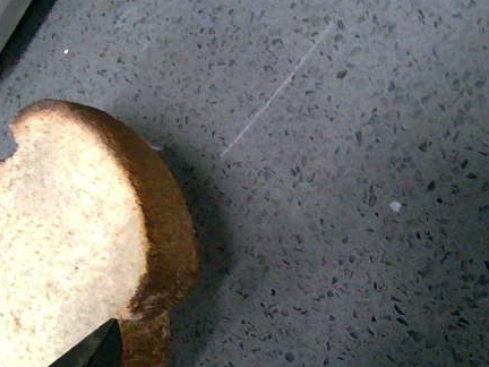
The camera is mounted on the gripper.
* **wrist image vertical delta from the gripper's centerline to the bread:** up 0.2 cm
* **the bread distance along gripper axis:** 3.4 cm
* **lateral correction for the bread:** left 5.8 cm
